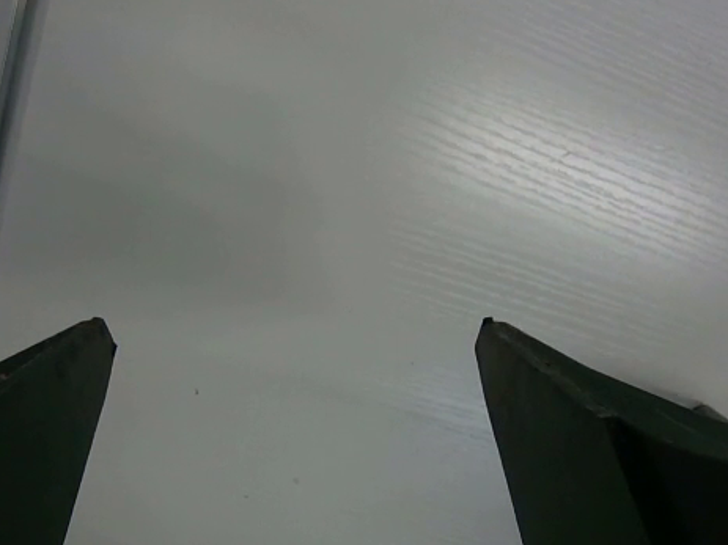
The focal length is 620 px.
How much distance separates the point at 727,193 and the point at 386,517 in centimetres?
22.9

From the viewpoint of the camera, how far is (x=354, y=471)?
31.8 cm

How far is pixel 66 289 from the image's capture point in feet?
0.91

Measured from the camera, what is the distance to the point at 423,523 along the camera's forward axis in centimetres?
33.0

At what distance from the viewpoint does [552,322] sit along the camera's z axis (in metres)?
0.30

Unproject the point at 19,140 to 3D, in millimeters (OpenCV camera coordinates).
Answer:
(-151, -58, 258)

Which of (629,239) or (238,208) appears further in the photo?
(629,239)

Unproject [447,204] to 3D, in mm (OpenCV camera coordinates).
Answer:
(37, -31, 283)

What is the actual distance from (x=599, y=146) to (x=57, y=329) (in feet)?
0.87

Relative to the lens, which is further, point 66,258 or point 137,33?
point 66,258

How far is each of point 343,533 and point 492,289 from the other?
151 mm

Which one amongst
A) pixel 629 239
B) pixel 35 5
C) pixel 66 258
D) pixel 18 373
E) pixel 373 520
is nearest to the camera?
pixel 18 373

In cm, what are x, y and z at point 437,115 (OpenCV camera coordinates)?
(3.2, -6.9, 27.1)

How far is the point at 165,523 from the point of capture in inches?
12.50

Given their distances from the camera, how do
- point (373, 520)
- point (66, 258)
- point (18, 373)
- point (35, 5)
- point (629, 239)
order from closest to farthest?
point (18, 373), point (35, 5), point (66, 258), point (629, 239), point (373, 520)

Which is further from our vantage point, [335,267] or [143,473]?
[143,473]

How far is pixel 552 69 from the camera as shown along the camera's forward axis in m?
0.27

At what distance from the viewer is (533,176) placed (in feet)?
0.93

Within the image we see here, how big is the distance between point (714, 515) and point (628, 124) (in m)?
0.25

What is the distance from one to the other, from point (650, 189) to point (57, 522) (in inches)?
10.69

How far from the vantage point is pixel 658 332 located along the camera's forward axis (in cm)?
31.0

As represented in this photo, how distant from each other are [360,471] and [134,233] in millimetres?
164

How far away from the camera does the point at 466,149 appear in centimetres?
27.6
